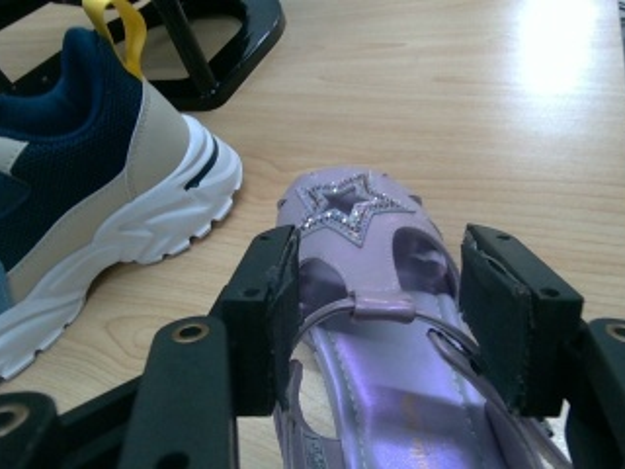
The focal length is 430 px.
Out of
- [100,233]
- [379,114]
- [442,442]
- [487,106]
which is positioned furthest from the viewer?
[379,114]

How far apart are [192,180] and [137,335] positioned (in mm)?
81

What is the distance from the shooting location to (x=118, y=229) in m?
0.219

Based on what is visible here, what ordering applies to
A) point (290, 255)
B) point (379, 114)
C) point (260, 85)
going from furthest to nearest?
point (260, 85)
point (379, 114)
point (290, 255)

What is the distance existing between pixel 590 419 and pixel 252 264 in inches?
2.49

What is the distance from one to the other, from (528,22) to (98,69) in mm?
302

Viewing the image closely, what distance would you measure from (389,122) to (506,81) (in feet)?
0.272

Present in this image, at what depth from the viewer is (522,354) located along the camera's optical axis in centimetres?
7.1

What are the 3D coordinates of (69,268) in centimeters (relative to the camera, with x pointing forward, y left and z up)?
(21.6, 11.8, -1.7)

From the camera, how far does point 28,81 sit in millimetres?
453

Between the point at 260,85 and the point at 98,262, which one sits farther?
the point at 260,85

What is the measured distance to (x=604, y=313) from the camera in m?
0.156

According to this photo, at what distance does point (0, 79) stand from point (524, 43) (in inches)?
18.81

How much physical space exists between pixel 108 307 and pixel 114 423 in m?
0.178

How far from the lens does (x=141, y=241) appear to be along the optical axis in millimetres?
228

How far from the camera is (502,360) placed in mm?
79

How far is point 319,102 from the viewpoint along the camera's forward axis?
1.019ft

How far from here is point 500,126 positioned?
0.243 m

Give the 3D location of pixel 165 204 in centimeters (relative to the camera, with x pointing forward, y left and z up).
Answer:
(22.4, 7.5, 1.6)

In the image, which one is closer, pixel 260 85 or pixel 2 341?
pixel 2 341

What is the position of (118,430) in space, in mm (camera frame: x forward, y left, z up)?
(65, 29, -29)

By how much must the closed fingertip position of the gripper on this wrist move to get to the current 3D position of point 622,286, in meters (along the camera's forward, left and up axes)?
(0.050, -0.108, -0.015)

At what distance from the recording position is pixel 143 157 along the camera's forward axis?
211 millimetres

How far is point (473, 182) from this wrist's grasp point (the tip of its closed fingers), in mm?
132

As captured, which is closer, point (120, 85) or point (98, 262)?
point (120, 85)

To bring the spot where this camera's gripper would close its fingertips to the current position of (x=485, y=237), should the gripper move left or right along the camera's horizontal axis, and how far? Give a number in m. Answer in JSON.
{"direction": "right", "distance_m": 0.020}

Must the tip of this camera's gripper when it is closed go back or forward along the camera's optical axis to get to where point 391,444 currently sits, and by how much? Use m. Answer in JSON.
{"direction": "forward", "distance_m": 0.021}
